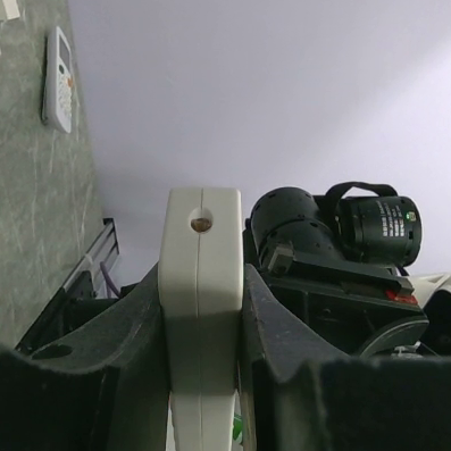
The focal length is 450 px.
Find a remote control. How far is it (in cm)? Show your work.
Position in the image: (201, 250)
Endpoints: (167, 337), (236, 337)
Span in the image = 236 - 167 = 69 px
True span ~ 1.7 cm
Distance from the camera = focal length * true span / span in the image = 450 * 1.7 / 69 = 11.1 cm
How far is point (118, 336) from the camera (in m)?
0.09
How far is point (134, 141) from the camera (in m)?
0.78
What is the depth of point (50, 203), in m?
0.55
